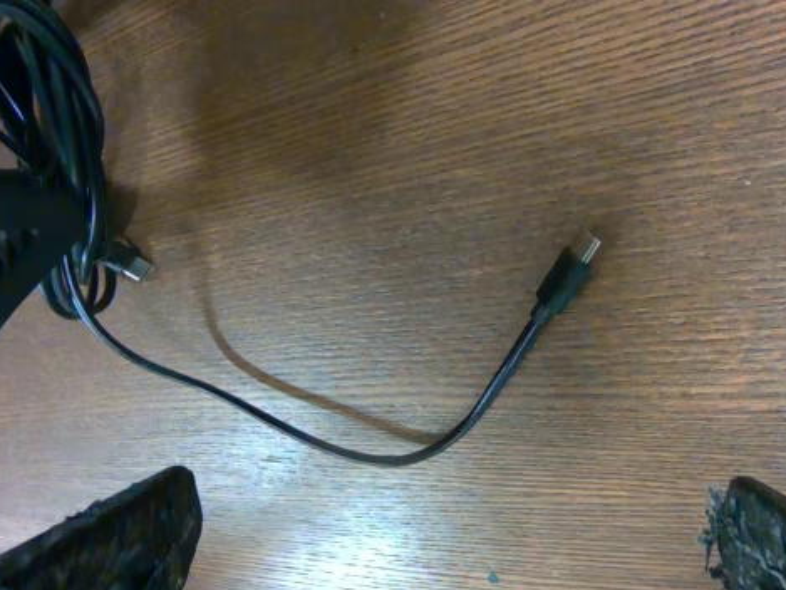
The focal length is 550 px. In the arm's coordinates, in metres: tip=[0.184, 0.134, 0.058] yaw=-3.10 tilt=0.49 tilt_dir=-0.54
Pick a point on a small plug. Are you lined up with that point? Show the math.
Small plug: at (567, 275)
Going straight down, the gripper lands at: (563, 385)
Error right in the image ≈ 0.000 m
Error up in the image ≈ 0.032 m
Image right, in the arm's axes = (cos(yaw), sin(yaw)) = (cos(-3.10), sin(-3.10)) = (-0.999, -0.042)
Image up, in the arm's axes = (-sin(yaw), cos(yaw)) = (0.042, -0.999)
Move = error right × image right + error up × image up = 0.000 × (-0.999, -0.042) + 0.032 × (0.042, -0.999) = (0.001, -0.032) m
Goal = tip + move = (0.184, 0.134) + (0.001, -0.032) = (0.185, 0.102) m
Distance to move = √(0.001² + (-0.032)²) = 0.032 m
Lined up (within 0.02 m)? 0.032 ≥ 0.02, so no
